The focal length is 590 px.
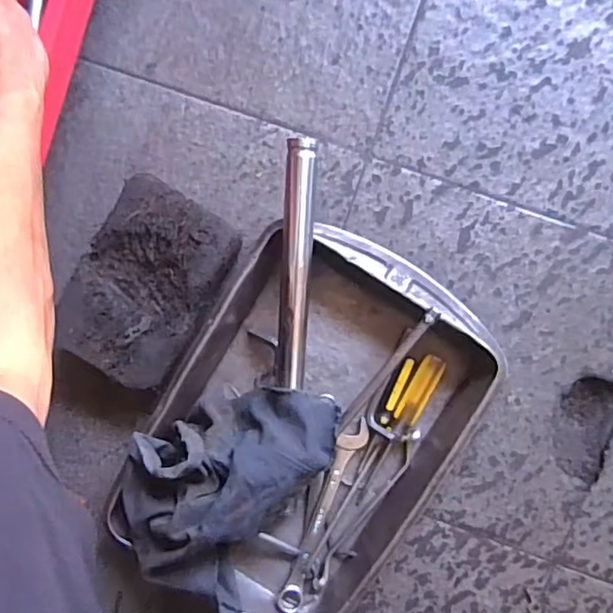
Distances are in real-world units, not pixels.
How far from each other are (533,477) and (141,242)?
0.417 m

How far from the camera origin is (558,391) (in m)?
0.539

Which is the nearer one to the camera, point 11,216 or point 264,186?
point 11,216

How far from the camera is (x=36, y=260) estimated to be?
354 millimetres

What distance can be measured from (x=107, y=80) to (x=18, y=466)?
43.1 cm

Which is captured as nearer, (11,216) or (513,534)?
(11,216)

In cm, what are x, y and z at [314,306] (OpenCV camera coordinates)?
(0.7, 0.3, 55.5)

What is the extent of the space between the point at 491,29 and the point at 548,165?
0.415 ft

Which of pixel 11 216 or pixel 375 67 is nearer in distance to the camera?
pixel 11 216

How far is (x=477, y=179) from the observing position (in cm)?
54.5

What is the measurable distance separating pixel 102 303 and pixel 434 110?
0.340 meters

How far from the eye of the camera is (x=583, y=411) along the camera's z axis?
0.546m

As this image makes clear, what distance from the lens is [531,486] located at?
1.764 feet

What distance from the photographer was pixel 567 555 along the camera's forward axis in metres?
0.535

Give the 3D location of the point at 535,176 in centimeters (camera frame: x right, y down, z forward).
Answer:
(20.2, -11.1, 54.1)

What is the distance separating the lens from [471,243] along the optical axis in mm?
546

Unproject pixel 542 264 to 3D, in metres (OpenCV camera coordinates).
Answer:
(0.212, -0.034, 0.540)

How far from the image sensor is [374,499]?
21.37 inches

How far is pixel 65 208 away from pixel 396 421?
1.230ft

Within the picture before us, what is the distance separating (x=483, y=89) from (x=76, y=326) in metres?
0.412

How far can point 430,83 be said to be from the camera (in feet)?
1.803
